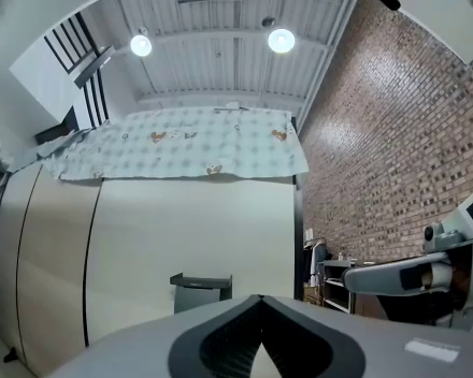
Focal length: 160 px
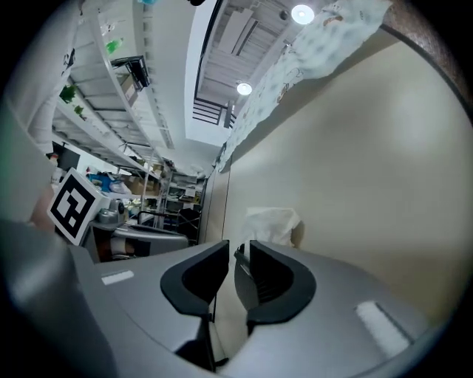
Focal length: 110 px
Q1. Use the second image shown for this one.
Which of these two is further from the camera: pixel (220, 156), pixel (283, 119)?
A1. Pixel (220, 156) is deeper.

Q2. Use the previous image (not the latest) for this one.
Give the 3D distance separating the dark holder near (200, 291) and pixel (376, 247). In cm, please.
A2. Looks like 231.2 cm.

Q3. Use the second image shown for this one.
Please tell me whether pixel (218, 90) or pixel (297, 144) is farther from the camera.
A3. That's pixel (218, 90).

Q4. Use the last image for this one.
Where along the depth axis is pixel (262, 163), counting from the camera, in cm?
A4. I'd estimate 38.9 cm.

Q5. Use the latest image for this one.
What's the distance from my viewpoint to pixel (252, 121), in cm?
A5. The depth is 50.0 cm.

